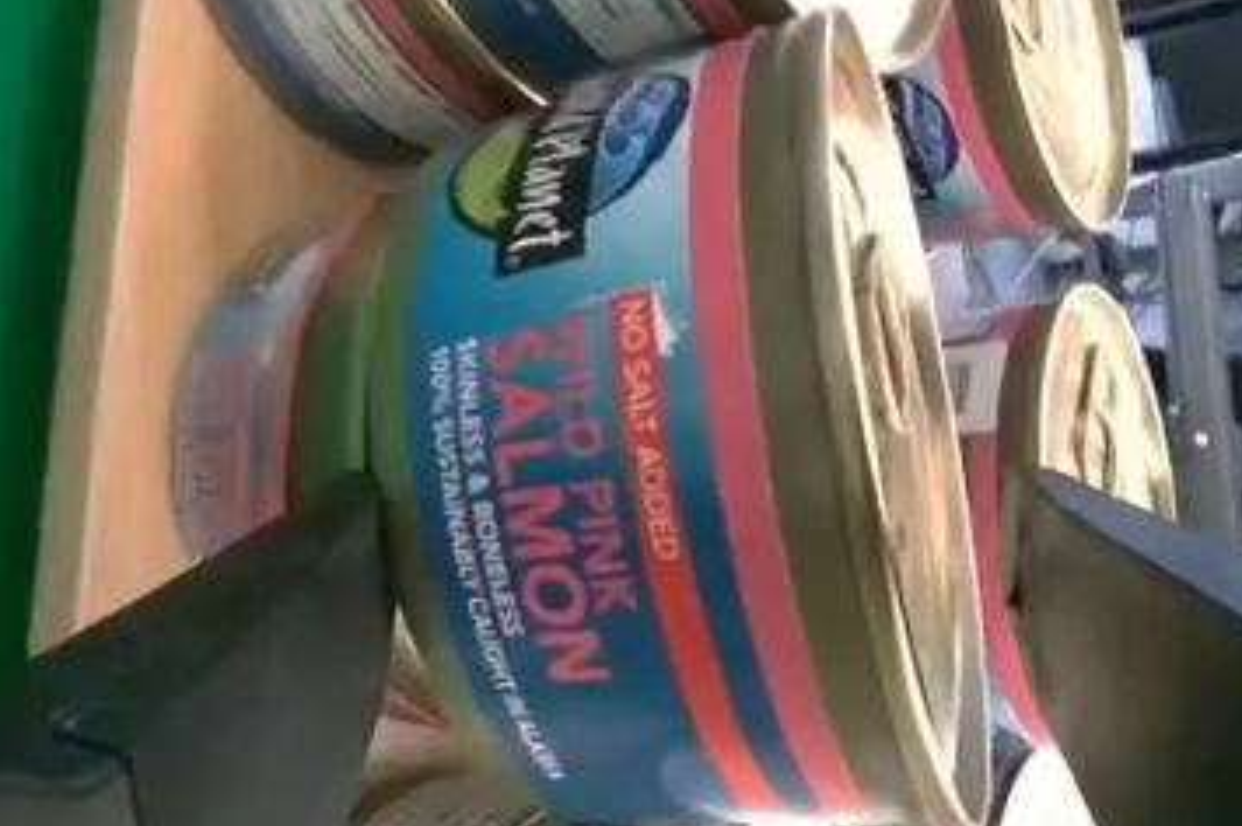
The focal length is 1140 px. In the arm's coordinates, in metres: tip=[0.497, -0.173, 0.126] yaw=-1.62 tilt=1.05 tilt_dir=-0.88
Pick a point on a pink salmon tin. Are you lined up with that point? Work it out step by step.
Pink salmon tin: at (669, 421)
Where the gripper would land, going straight down: (710, 512)
Offset right in the picture ≈ -0.017 m
Offset up in the picture ≈ 0.006 m
Picture right, in the arm's axes = (cos(yaw), sin(yaw)) = (cos(-1.62), sin(-1.62)) = (-0.049, -0.999)
Picture up, in the arm's axes = (-sin(yaw), cos(yaw)) = (0.999, -0.049)
Move = offset right × picture right + offset up × picture up = -0.017 × (-0.049, -0.999) + 0.006 × (0.999, -0.049) = (0.007, 0.017) m
New position = tip + move = (0.497, -0.173) + (0.007, 0.017) = (0.504, -0.156) m
Length of the move = √(0.007² + 0.017²) = 0.018 m
Lined up (within 0.02 m)? 0.018 < 0.02, so yes
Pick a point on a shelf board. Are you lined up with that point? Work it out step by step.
Shelf board: at (113, 288)
Where the gripper would land, going straight down: (710, 512)
Offset right in the picture ≈ -0.020 m
Offset up in the picture ≈ 0.032 m
Picture right, in the arm's axes = (cos(yaw), sin(yaw)) = (cos(-1.62), sin(-1.62)) = (-0.049, -0.999)
Picture up, in the arm's axes = (-sin(yaw), cos(yaw)) = (0.999, -0.049)
Move = offset right × picture right + offset up × picture up = -0.020 × (-0.049, -0.999) + 0.032 × (0.999, -0.049) = (0.033, 0.018) m
New position = tip + move = (0.497, -0.173) + (0.033, 0.018) = (0.530, -0.155) m
Length of the move = √(0.033² + 0.018²) = 0.038 m
Lined up (within 0.02 m)? 0.038 ≥ 0.02, so no
